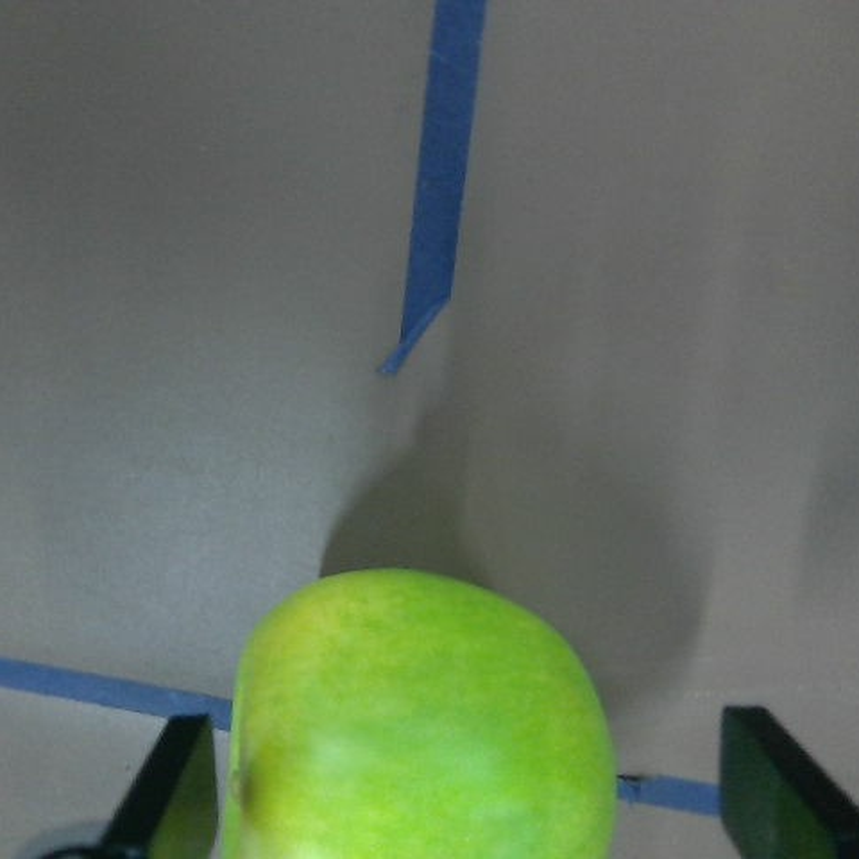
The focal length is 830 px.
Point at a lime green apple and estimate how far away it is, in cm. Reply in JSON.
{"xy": [419, 720], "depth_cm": 16.1}
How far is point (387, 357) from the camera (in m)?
0.183
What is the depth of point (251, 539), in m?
0.203
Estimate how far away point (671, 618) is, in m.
0.193
